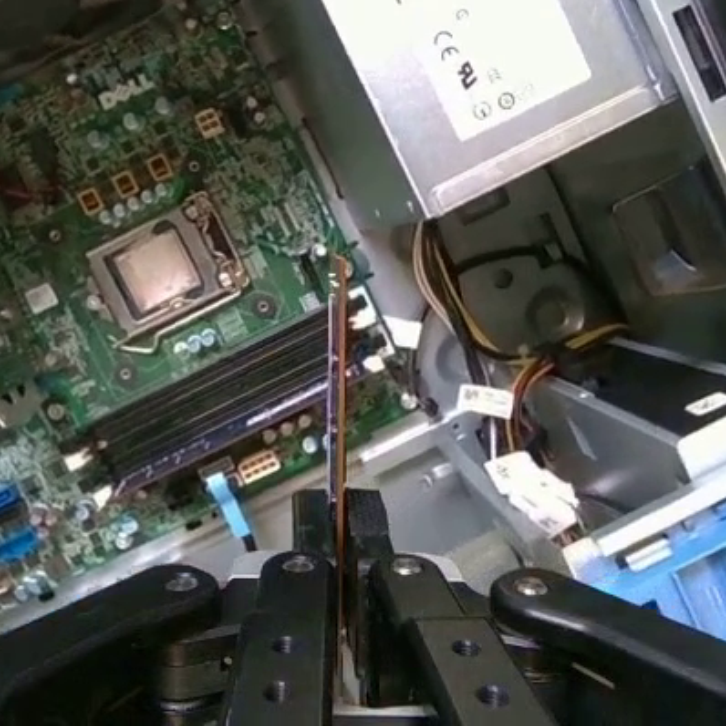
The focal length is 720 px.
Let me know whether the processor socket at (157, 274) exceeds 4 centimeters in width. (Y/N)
Y
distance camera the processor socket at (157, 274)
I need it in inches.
about 13.6 inches
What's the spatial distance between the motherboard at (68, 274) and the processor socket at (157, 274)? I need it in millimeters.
about 44 millimeters
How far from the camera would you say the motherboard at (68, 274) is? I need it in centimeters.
about 34.9 centimeters
